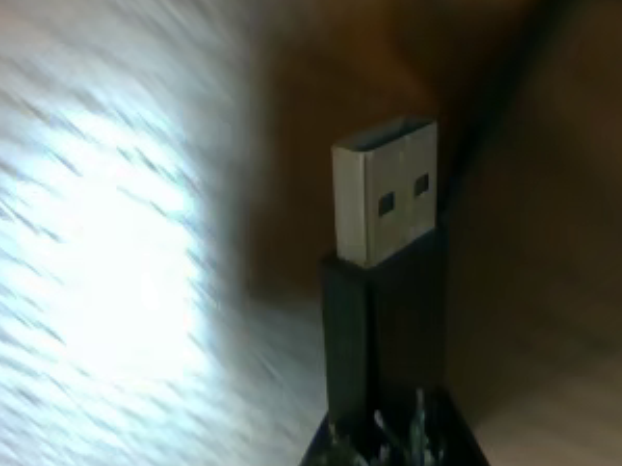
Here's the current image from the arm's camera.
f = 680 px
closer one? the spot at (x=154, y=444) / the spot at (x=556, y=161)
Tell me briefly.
Should be the spot at (x=556, y=161).
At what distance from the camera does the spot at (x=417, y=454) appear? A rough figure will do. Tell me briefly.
0.07 m.
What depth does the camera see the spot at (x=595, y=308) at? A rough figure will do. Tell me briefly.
Roughly 0.09 m from the viewpoint.
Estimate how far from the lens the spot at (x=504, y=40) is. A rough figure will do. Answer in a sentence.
Its depth is about 0.08 m.
